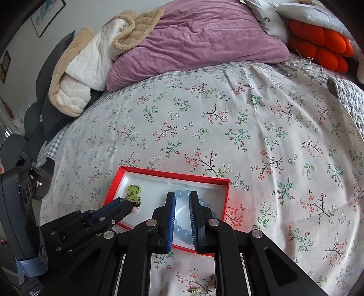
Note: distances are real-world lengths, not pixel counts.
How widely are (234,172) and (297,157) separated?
12.3 cm

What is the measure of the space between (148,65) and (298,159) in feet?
1.85

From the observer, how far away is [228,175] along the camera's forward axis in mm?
216

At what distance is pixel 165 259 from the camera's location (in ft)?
0.55

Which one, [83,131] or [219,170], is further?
[83,131]

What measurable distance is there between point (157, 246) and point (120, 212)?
3.87 inches

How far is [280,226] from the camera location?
14.8 cm

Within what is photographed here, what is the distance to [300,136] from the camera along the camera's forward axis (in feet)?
0.65

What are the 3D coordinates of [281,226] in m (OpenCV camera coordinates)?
(0.142, 0.094, 0.147)

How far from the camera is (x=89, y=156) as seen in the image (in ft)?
1.16

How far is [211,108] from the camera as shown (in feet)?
0.95

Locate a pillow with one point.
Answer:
(270, 20)

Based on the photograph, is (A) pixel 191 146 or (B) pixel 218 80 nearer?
(A) pixel 191 146

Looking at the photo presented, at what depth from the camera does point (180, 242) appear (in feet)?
0.48

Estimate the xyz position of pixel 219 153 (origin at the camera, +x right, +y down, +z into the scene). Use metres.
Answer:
(0.064, -0.011, 0.237)

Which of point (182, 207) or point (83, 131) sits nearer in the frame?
point (182, 207)

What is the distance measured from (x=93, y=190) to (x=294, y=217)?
401mm

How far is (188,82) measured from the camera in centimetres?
34.2
